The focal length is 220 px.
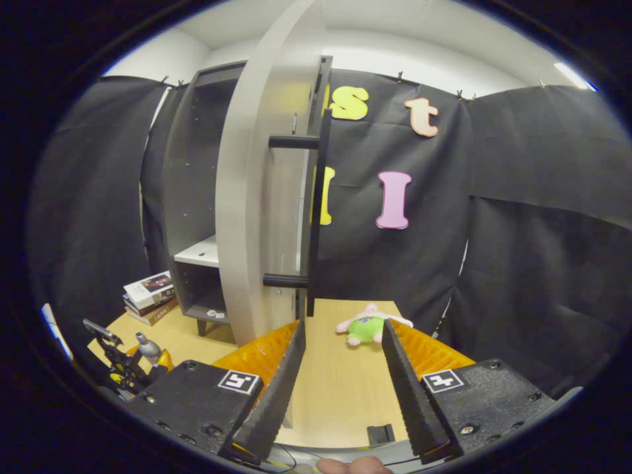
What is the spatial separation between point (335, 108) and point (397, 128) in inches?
13.21

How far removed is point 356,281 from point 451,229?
1.885 feet

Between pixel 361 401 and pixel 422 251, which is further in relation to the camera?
pixel 422 251

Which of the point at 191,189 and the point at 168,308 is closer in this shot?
the point at 191,189

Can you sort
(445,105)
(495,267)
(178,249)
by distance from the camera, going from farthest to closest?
(445,105)
(495,267)
(178,249)

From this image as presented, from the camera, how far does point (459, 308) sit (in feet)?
2.83

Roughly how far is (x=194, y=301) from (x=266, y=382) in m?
0.68

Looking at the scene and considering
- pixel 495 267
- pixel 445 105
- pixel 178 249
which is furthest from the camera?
pixel 445 105

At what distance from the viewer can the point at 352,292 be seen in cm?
103.2

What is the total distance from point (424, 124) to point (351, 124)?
15.51 inches

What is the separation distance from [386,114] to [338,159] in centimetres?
40.0

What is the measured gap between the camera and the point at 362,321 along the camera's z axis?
2.144 feet

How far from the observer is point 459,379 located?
0.170ft

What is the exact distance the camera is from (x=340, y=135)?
3.013ft

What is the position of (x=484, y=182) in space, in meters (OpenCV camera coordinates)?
(0.800, -0.313, 0.748)

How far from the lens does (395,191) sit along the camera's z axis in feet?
3.07

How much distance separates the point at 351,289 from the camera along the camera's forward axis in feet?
3.37

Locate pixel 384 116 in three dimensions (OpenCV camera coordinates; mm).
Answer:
(330, -715, 888)

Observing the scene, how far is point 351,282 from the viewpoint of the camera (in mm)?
1020

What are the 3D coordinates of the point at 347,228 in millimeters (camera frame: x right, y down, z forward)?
(147, -44, 975)

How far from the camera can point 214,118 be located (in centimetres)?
56.8

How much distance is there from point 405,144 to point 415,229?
493 mm

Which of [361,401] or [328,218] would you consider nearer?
[361,401]
